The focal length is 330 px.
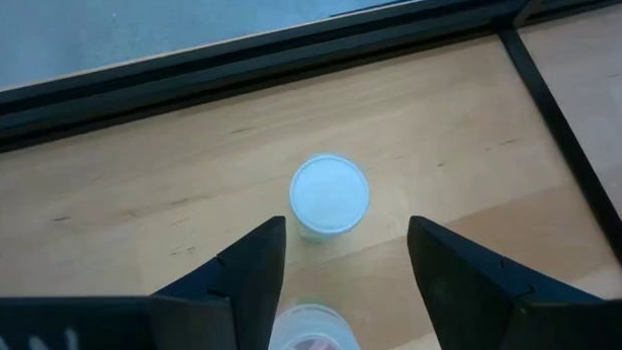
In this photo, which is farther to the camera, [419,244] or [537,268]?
[537,268]

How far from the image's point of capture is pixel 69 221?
0.160 metres

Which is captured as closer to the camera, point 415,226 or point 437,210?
point 415,226

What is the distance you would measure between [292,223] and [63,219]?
11.2 cm

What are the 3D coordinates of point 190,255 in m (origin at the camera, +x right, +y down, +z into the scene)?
(-0.058, 0.039, 0.159)

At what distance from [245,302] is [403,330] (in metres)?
0.113

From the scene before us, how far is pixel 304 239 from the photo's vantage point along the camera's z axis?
0.534 ft

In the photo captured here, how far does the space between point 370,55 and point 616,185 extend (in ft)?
0.513

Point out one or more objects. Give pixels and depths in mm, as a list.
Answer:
- white-capped medicine bottle (330, 195): 105 mm

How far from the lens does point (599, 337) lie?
39mm

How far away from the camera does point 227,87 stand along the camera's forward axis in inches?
7.00

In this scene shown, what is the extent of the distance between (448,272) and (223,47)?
0.502 feet

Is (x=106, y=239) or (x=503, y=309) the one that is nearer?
(x=503, y=309)

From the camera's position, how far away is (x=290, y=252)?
16.1cm

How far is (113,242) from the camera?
15.9cm

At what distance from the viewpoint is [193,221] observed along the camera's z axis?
0.163 m

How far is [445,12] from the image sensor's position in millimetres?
186

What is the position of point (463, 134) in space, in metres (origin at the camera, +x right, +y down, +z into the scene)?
(0.086, -0.023, 0.182)
